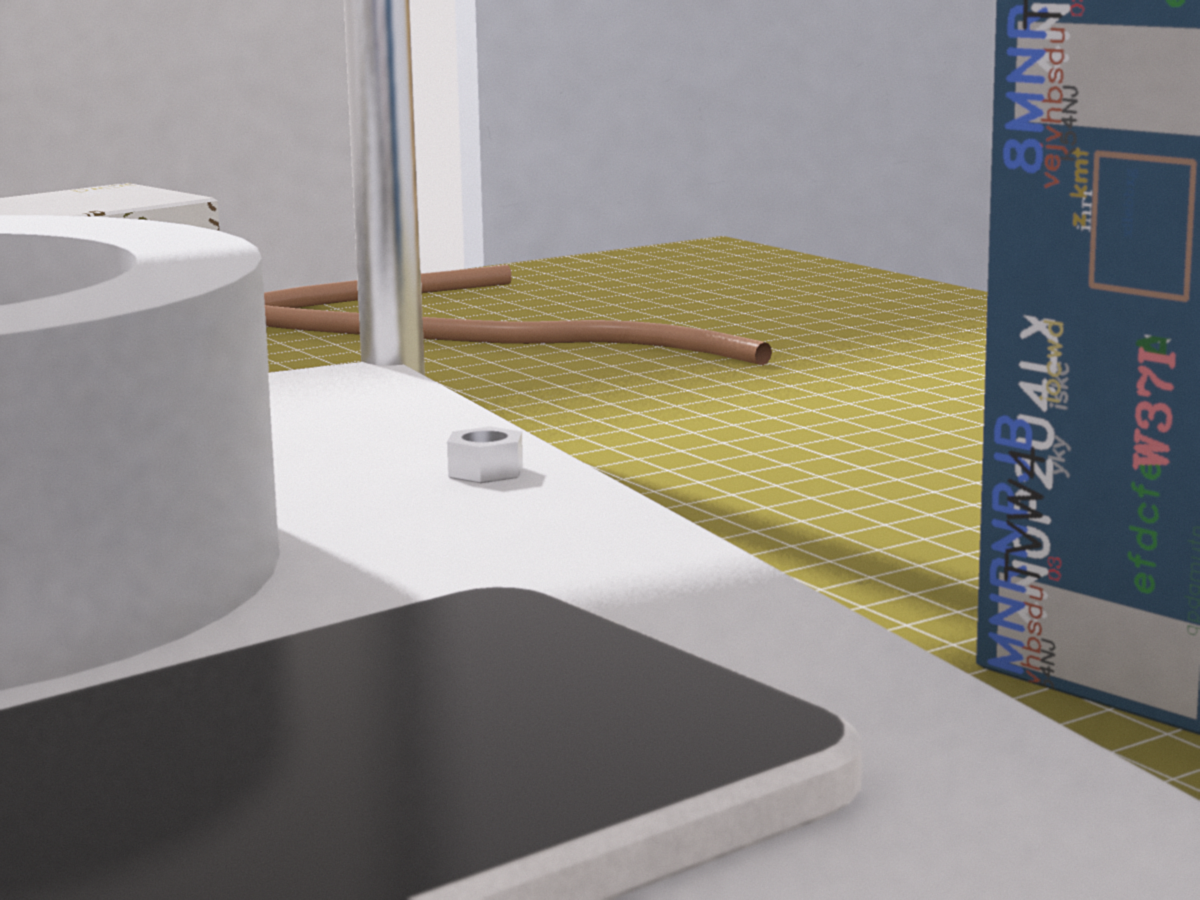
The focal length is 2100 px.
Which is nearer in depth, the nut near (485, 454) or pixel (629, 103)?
nut near (485, 454)
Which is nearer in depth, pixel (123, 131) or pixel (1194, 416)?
pixel (1194, 416)
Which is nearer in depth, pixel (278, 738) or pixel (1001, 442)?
pixel (278, 738)
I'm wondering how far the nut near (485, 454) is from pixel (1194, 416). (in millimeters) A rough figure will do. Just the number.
134
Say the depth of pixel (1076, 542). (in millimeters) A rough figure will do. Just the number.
303
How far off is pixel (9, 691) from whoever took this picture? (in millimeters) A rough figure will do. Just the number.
280
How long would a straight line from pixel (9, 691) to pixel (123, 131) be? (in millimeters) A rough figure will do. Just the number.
629
